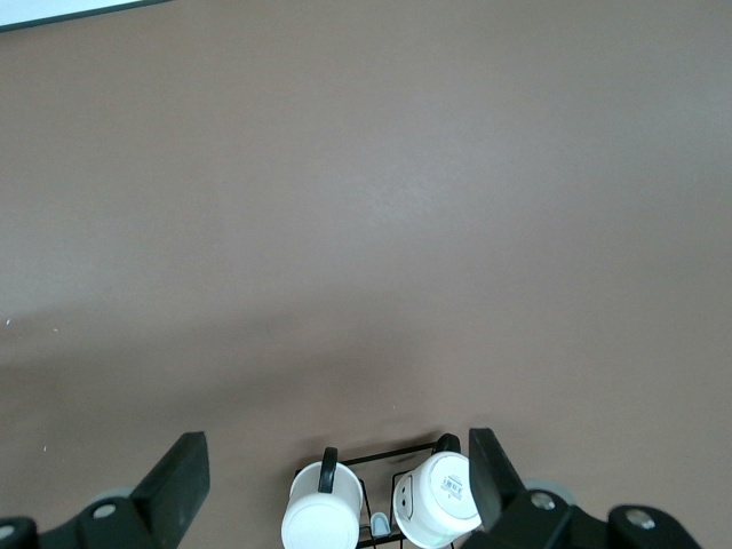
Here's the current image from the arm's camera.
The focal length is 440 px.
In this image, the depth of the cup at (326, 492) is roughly 509 millimetres.
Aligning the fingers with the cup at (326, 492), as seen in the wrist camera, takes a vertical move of 229 millimetres down.
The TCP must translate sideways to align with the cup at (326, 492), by 35 millimetres left.
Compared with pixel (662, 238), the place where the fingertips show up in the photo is lower.
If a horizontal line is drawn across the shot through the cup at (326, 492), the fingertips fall above it.
